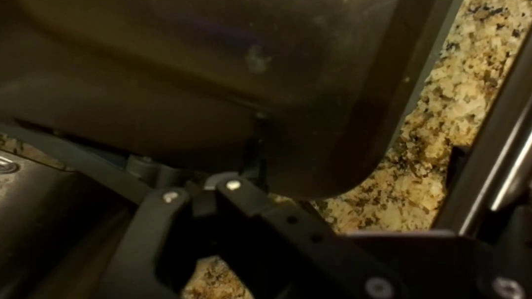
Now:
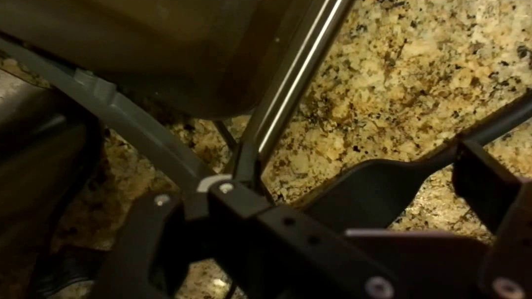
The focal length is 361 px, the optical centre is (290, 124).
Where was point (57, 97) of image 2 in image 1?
[91, 181]
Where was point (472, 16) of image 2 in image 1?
out of view
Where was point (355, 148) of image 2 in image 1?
hidden
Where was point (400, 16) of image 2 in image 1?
[499, 25]
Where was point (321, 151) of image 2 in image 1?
[415, 201]
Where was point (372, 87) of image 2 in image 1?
[471, 116]
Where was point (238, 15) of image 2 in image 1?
[360, 53]
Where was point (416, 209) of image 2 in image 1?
out of view
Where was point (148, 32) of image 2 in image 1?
[234, 95]
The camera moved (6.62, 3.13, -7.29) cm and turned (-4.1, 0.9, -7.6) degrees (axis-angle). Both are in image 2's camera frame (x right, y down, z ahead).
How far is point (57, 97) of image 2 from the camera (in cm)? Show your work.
Same point in image 1: (91, 181)
Lens distortion: small
With the camera's turn undone = (91, 181) rotated by (4.1, -0.9, 7.6) degrees = (81, 128)
Disparity in y = 128 - 97 = 31 px
Pixels from centre = 128 - 124 = 4 px
Depth = (focal length · move down - pixels from centre · move ahead) / disparity = (361 · 3.13 - 4 · (-7.29)) / 31 = (1129.93 - (-29.16)) / 31 = 1159.09 / 31 = 37.4 cm
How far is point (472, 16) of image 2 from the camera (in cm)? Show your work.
Same point in image 1: out of view, so can't triangulate
Depth ≈ 37.1 cm
